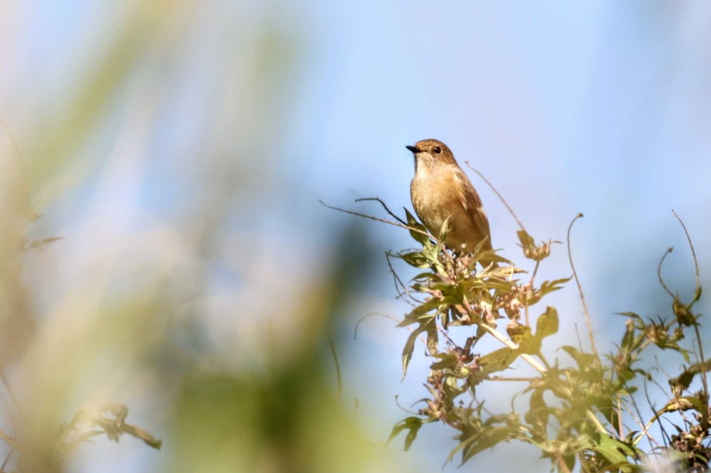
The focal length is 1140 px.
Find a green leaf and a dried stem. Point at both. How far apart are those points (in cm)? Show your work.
Green leaf: at (488, 440), depth ≈ 111.1 cm
Dried stem: at (582, 294), depth ≈ 105.0 cm
Offset in the image plane ≈ 16.6 cm
Depth offset = 111.1 - 105.0 = 6.1 cm
Straight-line distance = √(offset in the image plane² + depth offset²) = √(16.6² + 6.1²) = 17.7 cm
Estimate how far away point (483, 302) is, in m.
1.337
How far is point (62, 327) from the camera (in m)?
0.961
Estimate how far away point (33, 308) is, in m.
0.959
